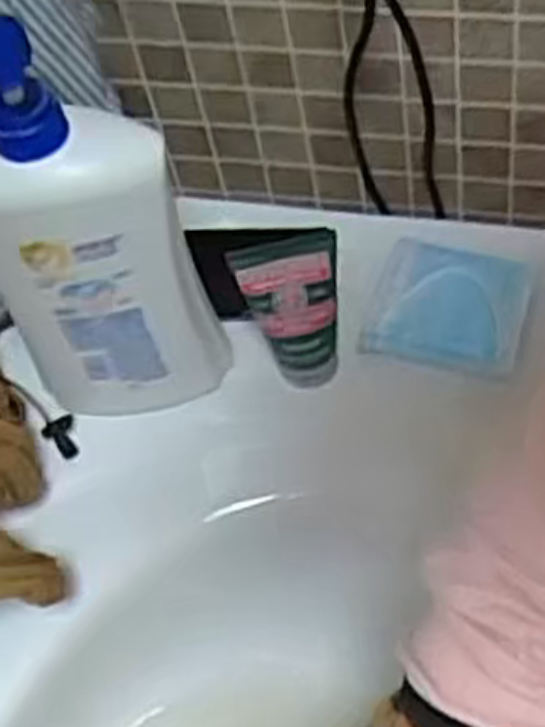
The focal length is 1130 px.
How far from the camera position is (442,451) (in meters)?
0.684

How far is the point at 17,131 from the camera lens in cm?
53.1

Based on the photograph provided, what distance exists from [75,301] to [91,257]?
0.126 feet

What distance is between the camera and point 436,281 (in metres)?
0.729

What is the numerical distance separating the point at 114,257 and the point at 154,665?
269mm

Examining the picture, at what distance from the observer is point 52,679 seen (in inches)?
27.28

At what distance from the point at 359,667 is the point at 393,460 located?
0.142m

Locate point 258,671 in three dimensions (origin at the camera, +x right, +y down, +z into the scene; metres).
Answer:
(-0.007, 0.195, 0.719)

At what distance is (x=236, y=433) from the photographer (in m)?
0.712

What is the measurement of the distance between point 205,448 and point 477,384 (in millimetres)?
174

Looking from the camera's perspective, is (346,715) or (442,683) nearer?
(442,683)

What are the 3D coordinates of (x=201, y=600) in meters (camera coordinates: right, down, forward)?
(-0.043, 0.146, 0.705)

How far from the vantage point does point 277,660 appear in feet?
2.362

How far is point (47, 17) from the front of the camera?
0.588 m

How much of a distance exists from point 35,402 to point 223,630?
18.4cm

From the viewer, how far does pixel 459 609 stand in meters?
0.384

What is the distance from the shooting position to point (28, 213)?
555 mm

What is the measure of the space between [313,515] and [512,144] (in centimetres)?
36.2

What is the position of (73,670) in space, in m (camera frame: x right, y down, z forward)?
(-0.118, 0.185, 0.696)
